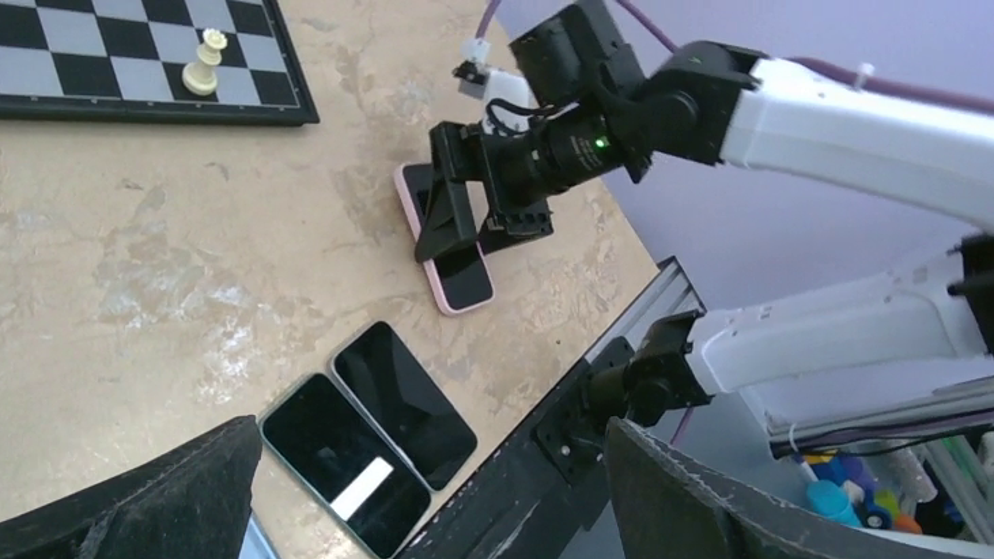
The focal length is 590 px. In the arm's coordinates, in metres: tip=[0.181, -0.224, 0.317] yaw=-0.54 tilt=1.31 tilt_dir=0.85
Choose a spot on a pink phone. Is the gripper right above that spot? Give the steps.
Pink phone: at (460, 279)
Going straight down, the gripper lands at: (186, 521)
Gap right in the image ≈ 0.205 m
Gap up in the image ≈ 0.236 m
Image right, in the arm's axes = (cos(yaw), sin(yaw)) = (cos(-0.54), sin(-0.54)) = (0.858, -0.514)
Image up, in the arm's axes = (-sin(yaw), cos(yaw)) = (0.514, 0.858)
Move = gap right × image right + gap up × image up = 0.205 × (0.858, -0.514) + 0.236 × (0.514, 0.858) = (0.297, 0.097) m
New position = tip + move = (0.181, -0.224) + (0.297, 0.097) = (0.478, -0.127) m
Length of the move = √(0.297² + 0.097²) = 0.312 m
Lined up (within 0.02 m)? 0.312 ≥ 0.02, so no
